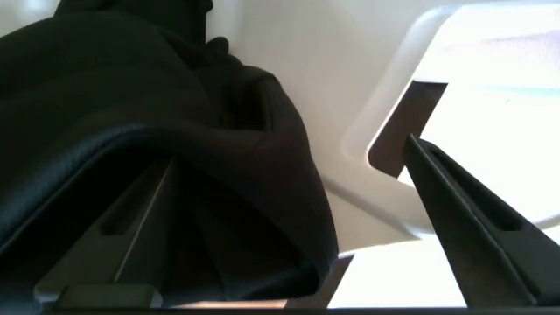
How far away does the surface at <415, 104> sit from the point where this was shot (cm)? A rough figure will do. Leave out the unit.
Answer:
56
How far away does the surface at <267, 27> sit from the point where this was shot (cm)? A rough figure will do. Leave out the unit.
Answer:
31
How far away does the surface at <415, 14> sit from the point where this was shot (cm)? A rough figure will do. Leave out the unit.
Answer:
19
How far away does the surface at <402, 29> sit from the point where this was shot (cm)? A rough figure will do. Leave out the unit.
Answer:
20
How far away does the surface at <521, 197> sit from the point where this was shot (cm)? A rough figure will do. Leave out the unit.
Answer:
38
